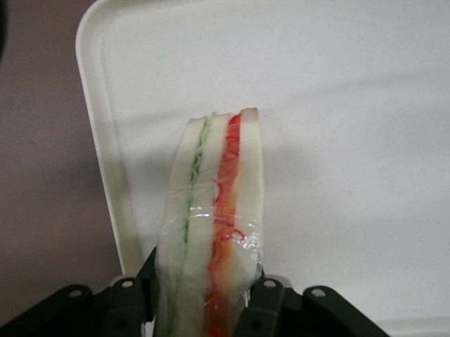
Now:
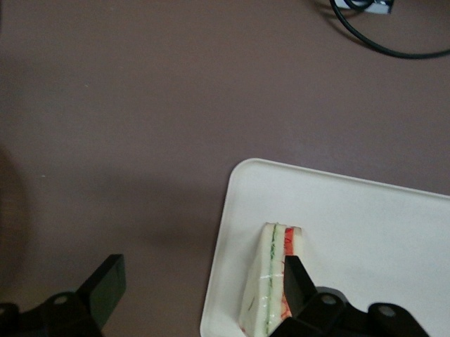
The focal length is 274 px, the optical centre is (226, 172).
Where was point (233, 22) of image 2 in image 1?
out of view
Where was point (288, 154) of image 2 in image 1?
out of view
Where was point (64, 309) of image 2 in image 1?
on the gripper
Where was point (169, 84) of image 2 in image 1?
out of view
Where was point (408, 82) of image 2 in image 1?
out of view
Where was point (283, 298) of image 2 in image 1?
[224, 254]
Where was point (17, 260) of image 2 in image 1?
out of view
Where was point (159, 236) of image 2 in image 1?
[19, 212]
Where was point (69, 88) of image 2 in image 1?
out of view
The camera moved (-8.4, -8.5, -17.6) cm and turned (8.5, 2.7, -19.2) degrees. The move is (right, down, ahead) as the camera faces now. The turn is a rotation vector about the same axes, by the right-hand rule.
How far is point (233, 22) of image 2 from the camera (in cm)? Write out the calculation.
Same point in image 1: out of view, so can't triangulate
Estimated depth ≈ 37.2 cm
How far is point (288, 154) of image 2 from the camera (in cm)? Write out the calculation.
Same point in image 1: out of view, so can't triangulate
Estimated depth ≈ 36.7 cm
